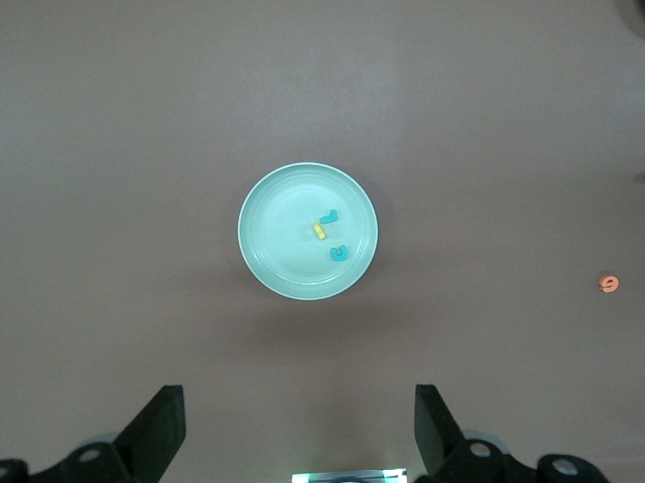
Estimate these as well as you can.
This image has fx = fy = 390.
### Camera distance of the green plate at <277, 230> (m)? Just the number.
0.574

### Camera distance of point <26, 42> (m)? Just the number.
0.529

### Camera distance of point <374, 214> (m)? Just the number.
0.548

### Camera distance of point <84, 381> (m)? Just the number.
0.624

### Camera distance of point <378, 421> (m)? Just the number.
0.643

